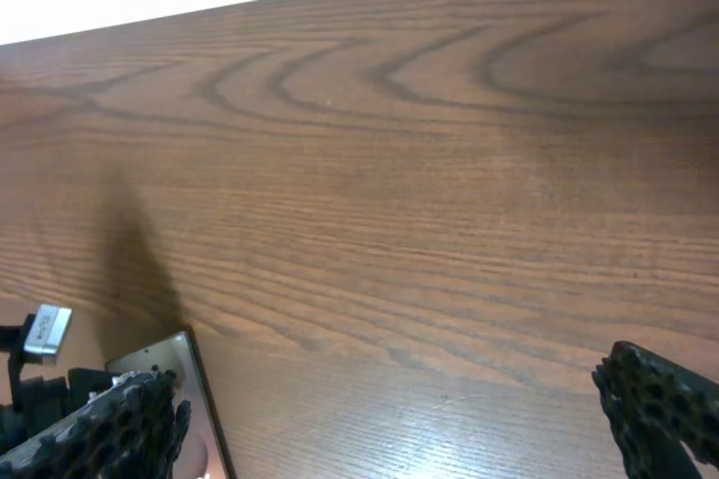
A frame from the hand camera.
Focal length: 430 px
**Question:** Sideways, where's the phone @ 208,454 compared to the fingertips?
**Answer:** left: 5.6 in

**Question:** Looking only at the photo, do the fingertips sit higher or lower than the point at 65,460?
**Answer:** higher

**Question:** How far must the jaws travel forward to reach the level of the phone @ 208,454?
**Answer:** 7.4 in

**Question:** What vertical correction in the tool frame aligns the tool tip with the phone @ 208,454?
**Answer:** down: 10.0 in

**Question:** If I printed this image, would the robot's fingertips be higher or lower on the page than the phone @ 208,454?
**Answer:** higher

